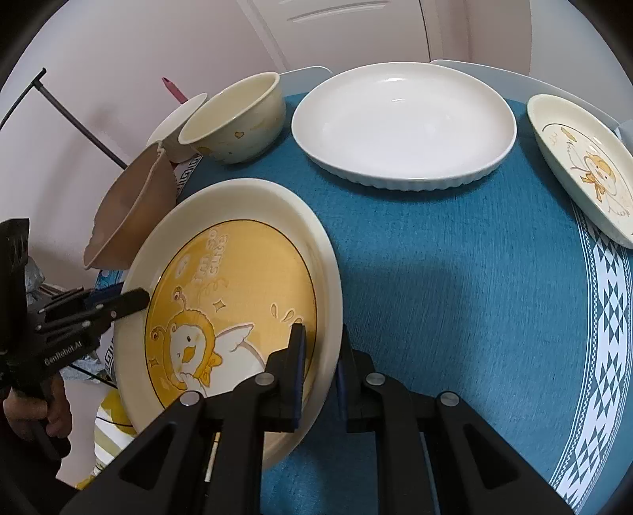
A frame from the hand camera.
The spot at pixel (177,367) has a depth from the camera of 0.151 metres.
Comparing the spot at pixel (412,291) with the spot at pixel (224,294), the object at greater depth is the spot at pixel (224,294).
Measured from the camera, the teal desk near (455,277) is 0.125 metres away.
Along the optical axis, the spot at pixel (140,341) is offset behind the spot at pixel (239,449) by 0.117 metres.
The spot at pixel (177,367) and the teal desk near (455,277) are 0.200 metres apart.
